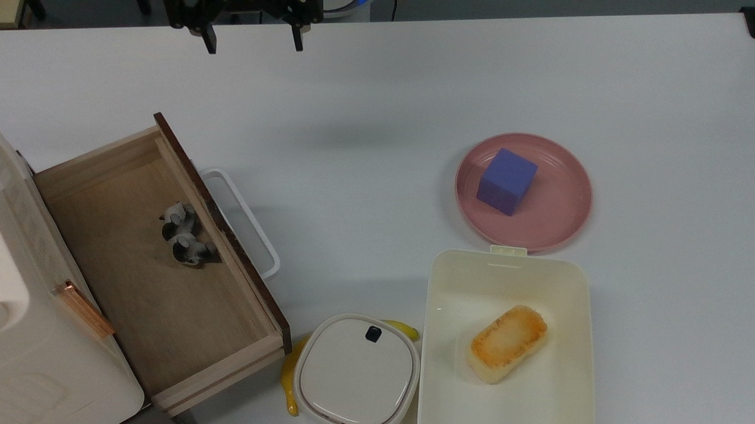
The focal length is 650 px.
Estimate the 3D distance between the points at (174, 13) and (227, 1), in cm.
6.2
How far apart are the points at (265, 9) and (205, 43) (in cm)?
9.0
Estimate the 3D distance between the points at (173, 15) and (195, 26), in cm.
2.3
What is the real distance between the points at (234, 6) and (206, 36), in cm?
5.6
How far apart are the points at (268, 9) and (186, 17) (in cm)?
8.8
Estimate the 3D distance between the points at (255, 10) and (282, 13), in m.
0.03
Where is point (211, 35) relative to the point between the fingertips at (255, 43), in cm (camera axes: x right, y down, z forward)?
-4.4, -0.3, -1.5
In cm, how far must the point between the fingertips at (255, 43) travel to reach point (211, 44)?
4.6
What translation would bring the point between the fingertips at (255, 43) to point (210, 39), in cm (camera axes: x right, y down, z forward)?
-4.3, 0.3, -2.0
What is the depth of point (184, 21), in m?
0.65
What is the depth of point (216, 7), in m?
0.61
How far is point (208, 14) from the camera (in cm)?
62.3
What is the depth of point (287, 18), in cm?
63.8
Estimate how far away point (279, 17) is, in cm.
62.8
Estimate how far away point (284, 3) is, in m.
0.63
